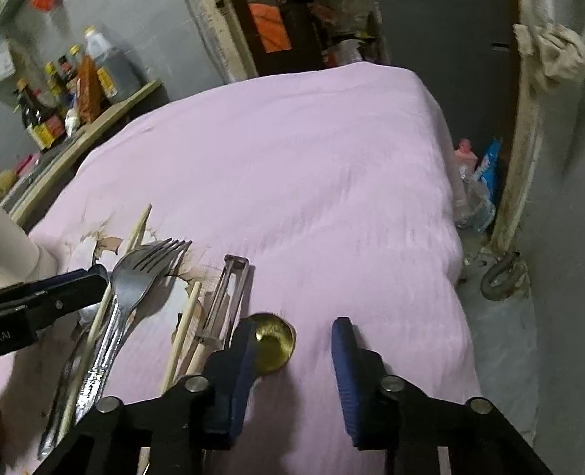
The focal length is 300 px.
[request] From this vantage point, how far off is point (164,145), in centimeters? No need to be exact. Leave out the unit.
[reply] 30
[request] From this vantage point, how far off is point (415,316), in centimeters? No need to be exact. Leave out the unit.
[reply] 12
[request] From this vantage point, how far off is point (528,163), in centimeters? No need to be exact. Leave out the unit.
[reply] 59
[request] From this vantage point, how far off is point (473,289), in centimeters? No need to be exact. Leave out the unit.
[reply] 83
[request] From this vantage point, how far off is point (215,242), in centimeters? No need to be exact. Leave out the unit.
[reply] 18
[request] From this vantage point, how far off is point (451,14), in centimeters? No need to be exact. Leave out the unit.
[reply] 65
